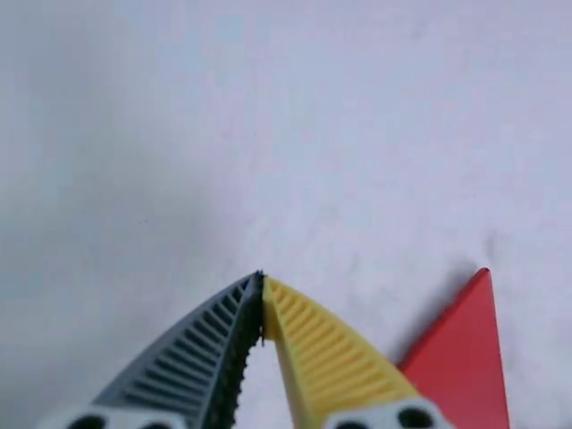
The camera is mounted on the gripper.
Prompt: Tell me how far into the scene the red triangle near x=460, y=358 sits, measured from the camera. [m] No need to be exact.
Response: 0.16m.

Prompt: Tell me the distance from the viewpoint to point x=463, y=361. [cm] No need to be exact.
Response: 16cm.

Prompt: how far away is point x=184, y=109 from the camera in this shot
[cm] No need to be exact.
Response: 19cm.

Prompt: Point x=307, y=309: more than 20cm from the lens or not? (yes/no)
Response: No.

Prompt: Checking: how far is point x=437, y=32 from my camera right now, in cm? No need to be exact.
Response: 20cm.

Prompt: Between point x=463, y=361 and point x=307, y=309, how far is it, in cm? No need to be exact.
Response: 9cm.

